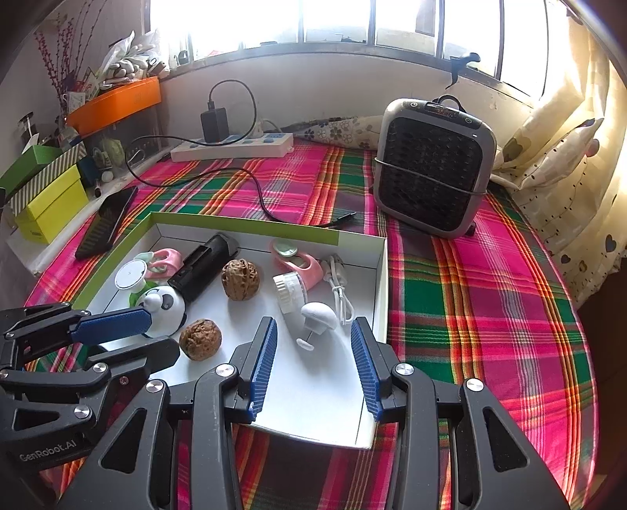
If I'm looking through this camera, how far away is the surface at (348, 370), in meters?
Approx. 0.143 meters.
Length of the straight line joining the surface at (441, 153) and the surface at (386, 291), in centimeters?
Approx. 14.1 centimeters.
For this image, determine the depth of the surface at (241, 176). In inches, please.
Approx. 13.2 inches.
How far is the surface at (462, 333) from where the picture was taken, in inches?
Approx. 6.2 inches.
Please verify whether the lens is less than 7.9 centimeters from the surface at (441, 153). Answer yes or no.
No.
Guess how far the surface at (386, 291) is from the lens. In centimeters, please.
Approx. 14.3 centimeters.
